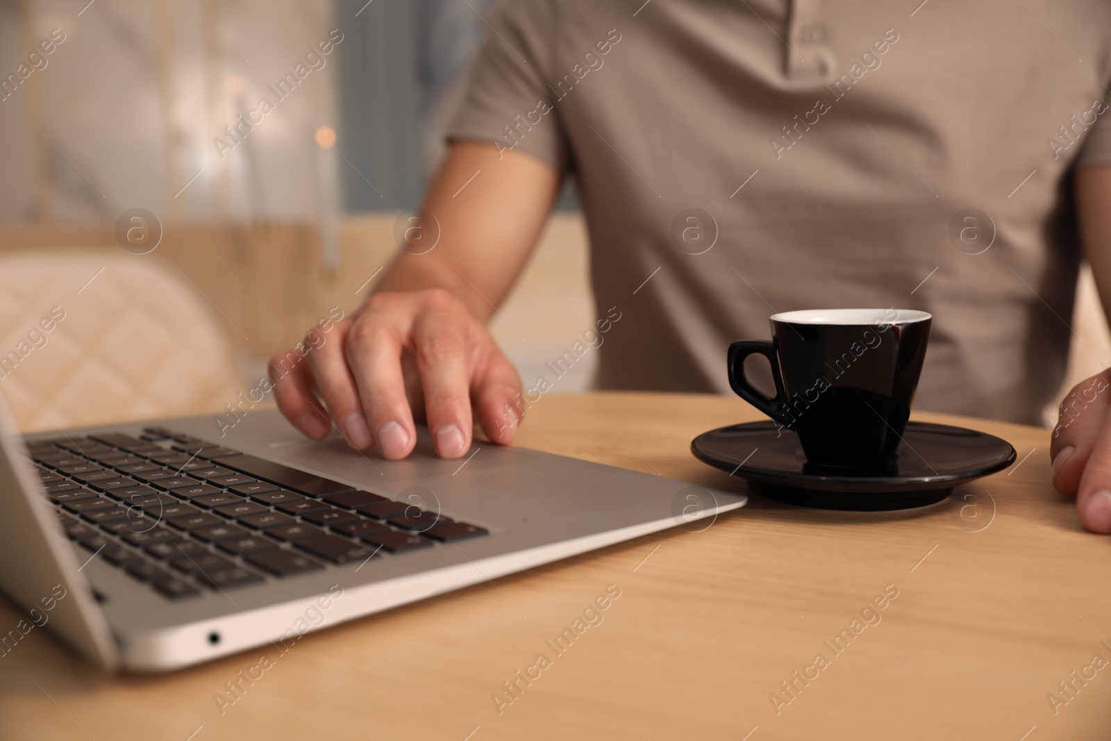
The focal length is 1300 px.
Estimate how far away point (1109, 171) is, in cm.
91.3
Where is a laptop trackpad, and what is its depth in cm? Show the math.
Location: (387, 468)
Endpoints: (269, 455), (533, 457)
Apparent span = sqrt((533 - 269)^2 + (457 - 455)^2) = 264 px
True span: about 13.0 cm
Depth = focal length * true span / apparent span = 1300 * 13.0 / 264 = 64.0 cm
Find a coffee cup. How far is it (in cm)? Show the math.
Location: (840, 380)
Endpoints: (729, 383), (918, 378)
Apparent span = sqrt((918 - 729)^2 + (383 - 378)^2) = 189 px
True span: about 8.4 cm
Depth = focal length * true span / apparent span = 1300 * 8.4 / 189 = 57.8 cm
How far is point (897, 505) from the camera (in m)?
0.564
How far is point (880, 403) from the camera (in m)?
0.573
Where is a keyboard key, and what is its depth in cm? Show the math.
Location: (285, 476)
Endpoints: (220, 459), (350, 490)
Apparent span = sqrt((350 - 220)^2 + (490 - 459)^2) = 134 px
True span: about 6.0 cm
Depth = focal length * true span / apparent span = 1300 * 6.0 / 134 = 58.2 cm
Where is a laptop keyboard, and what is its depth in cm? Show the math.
Location: (216, 513)
Endpoints: (44, 483), (487, 533)
Apparent span = sqrt((487 - 44)^2 + (533 - 483)^2) = 446 px
True span: about 17.6 cm
Depth = focal length * true span / apparent span = 1300 * 17.6 / 446 = 51.3 cm
